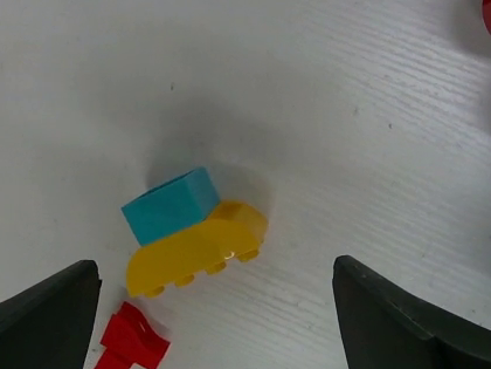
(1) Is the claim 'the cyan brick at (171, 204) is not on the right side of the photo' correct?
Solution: yes
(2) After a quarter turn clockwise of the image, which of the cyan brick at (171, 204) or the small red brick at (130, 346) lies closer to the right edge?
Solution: the cyan brick
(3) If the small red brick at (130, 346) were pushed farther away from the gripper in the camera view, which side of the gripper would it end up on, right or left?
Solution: left
